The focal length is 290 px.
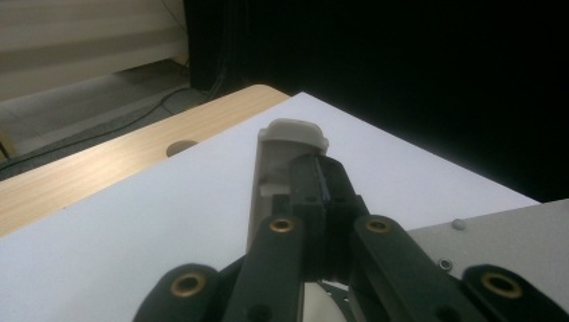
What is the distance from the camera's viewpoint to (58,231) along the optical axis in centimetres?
26.9

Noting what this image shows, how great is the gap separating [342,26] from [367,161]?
59.8 centimetres

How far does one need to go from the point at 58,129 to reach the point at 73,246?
1492 millimetres

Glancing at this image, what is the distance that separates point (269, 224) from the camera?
0.072 m

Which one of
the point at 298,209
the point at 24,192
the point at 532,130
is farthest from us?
the point at 532,130

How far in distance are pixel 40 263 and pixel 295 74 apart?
3.174ft

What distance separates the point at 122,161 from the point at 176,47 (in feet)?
4.965

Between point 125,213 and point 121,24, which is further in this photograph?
point 121,24

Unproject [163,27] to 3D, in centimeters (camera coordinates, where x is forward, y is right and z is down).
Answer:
(155.4, -65.3, -71.8)

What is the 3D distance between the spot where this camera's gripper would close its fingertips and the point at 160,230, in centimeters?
22.5

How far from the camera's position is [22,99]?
154.3 cm

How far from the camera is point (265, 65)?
122.4cm

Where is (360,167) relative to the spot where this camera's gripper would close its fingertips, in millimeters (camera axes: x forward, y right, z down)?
(288, 95, 1)

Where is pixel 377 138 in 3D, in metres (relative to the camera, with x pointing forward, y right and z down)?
(0.461, 0.147, -0.035)

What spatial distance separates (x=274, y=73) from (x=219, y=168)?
2.963 ft

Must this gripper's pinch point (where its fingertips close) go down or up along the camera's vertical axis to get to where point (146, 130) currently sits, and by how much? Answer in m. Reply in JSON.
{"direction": "up", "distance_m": 0.053}

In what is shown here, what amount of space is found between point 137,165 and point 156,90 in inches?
62.95

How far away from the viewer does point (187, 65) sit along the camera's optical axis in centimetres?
206.3

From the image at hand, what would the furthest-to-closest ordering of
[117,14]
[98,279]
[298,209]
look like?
[117,14] → [98,279] → [298,209]

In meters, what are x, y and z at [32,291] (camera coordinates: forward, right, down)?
(0.228, -0.198, 0.103)

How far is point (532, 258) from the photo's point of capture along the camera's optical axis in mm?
97

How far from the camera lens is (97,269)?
0.814ft

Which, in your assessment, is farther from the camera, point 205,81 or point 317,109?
point 205,81

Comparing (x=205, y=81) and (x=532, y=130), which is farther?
(x=205, y=81)

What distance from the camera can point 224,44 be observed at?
1343mm

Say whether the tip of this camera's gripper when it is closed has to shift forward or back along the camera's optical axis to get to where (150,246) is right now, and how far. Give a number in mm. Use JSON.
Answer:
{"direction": "forward", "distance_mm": 158}

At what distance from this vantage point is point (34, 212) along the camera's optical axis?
1.012 feet
